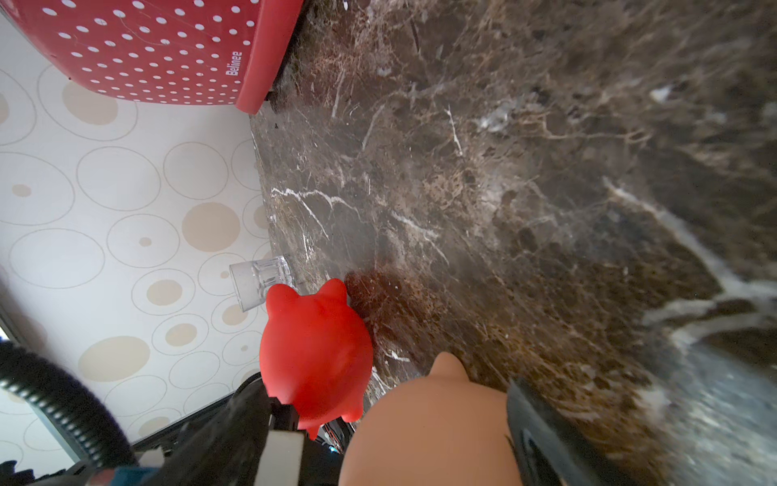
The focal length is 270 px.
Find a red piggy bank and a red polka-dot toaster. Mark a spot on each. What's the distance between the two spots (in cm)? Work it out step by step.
Red piggy bank: pixel (317, 345), depth ~ 23.1 cm
Red polka-dot toaster: pixel (160, 51), depth ~ 23.2 cm
Difference in the image plane ~ 26.9 cm
Depth difference = 23.2 - 23.1 = 0.1 cm
Total distance = sqrt(difference in the image plane**2 + depth difference**2) = sqrt(26.9**2 + 0.1**2) = 26.9 cm
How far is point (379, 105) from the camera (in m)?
0.188
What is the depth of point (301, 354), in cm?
22.6
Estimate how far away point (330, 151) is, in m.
0.264
